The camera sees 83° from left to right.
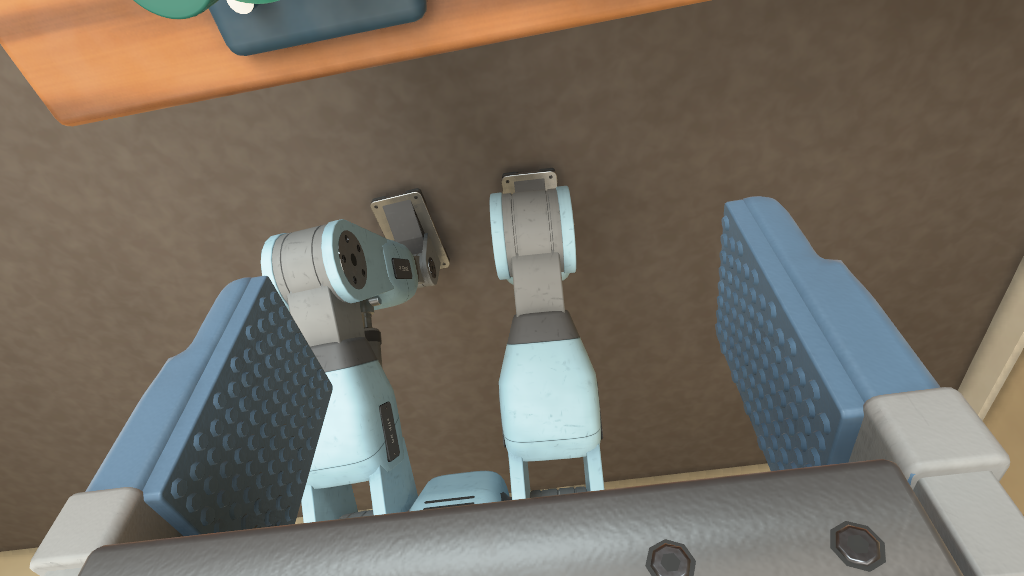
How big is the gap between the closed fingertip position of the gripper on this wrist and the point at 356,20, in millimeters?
319

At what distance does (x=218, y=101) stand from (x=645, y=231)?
994mm

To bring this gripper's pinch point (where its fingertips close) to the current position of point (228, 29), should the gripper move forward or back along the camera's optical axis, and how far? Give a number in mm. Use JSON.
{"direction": "forward", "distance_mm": 248}

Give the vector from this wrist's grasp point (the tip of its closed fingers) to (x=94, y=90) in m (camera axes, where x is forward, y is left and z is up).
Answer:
(0.294, 0.304, 0.149)

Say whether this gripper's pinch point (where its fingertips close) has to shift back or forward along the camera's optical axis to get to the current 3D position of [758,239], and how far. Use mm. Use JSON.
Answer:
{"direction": "back", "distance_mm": 28}

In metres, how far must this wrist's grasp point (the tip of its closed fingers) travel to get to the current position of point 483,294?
1.426

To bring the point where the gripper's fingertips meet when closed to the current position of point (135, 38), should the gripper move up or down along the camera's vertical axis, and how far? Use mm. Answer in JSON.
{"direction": "up", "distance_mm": 177}

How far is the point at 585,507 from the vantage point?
64mm

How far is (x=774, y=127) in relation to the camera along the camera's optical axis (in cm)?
126.0

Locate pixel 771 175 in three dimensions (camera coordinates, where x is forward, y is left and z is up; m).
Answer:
(1.337, -0.597, 0.259)

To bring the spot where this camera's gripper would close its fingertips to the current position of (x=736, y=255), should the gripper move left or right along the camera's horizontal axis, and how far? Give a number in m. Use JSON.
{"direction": "right", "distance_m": 0.045}

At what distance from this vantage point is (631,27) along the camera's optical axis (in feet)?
3.674

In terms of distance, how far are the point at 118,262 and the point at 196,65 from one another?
51.24 inches

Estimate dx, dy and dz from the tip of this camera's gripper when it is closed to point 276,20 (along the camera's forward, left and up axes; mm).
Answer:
(245, 151, 177)

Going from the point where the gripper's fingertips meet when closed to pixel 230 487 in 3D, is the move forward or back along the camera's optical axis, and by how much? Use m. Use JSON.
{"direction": "back", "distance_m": 0.030}

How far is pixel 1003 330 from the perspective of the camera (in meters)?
1.616

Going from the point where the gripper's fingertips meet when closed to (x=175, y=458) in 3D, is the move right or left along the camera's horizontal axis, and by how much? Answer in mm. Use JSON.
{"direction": "left", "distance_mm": 50}

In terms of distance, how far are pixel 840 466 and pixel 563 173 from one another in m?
1.294

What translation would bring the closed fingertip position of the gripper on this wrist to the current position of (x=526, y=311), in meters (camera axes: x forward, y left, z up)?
(0.691, -0.022, -0.029)

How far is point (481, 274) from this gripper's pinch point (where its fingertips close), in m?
1.382
